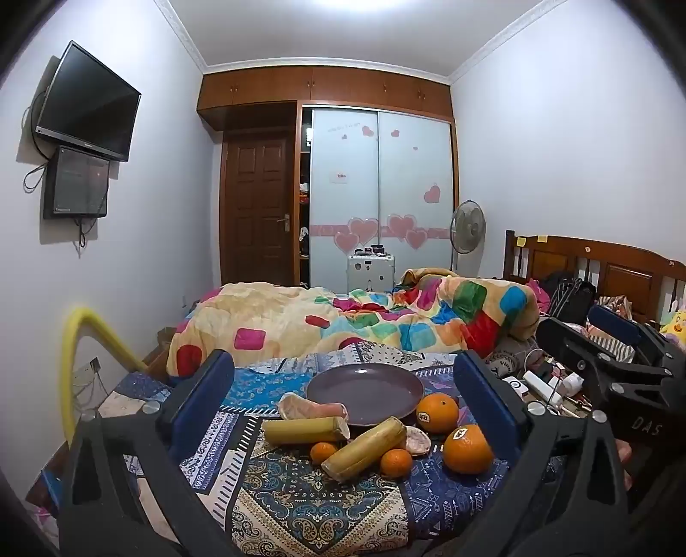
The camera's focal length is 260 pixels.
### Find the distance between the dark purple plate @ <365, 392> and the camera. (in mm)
417 millimeters

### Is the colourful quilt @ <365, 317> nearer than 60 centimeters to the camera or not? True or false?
False

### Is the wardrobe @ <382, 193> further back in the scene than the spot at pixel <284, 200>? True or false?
False

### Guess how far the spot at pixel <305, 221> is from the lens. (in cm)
230.3 centimeters

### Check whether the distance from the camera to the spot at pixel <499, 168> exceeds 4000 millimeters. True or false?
False

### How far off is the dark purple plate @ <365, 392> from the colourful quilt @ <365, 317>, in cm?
51.7 centimeters

